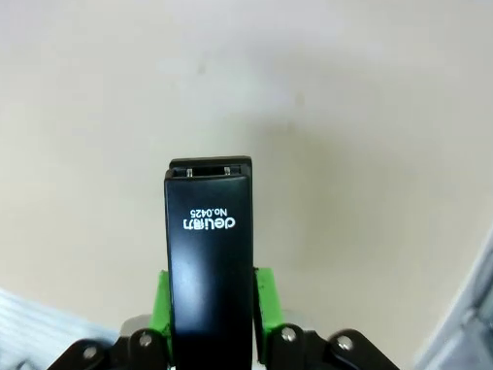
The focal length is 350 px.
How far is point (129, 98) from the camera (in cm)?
28.1
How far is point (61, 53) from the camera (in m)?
0.28
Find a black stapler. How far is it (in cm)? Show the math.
Location: (208, 257)
Edges: (169, 288), (252, 286)
Apparent size = sqrt((252 - 169)**2 + (288 - 286)**2) = 83 px
Actual size ~ 2.8 cm
Distance from the camera = focal length * actual size / apparent size = 350 * 2.8 / 83 = 11.8 cm
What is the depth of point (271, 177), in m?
0.28
